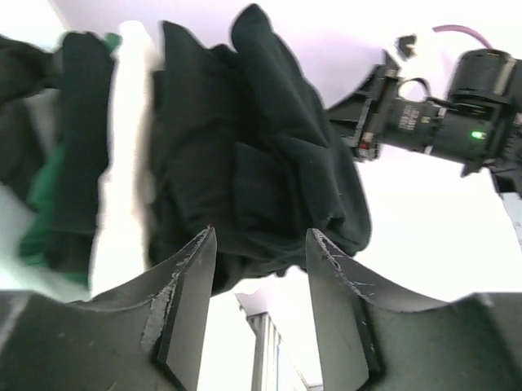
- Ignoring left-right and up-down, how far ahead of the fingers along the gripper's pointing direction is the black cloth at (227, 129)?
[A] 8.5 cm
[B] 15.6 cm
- [A] 8.5 cm
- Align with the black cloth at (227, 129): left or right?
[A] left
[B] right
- [A] left
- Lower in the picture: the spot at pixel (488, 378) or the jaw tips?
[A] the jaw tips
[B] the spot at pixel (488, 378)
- [B] the spot at pixel (488, 378)
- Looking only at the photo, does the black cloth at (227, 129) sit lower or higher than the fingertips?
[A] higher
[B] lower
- [A] higher
